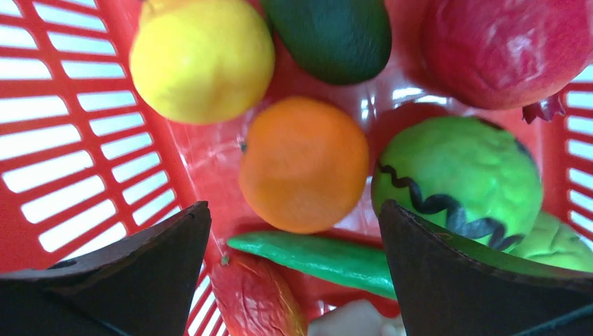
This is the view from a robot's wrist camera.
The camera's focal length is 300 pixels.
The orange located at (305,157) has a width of 0.062 m.
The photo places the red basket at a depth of 0.170 m.
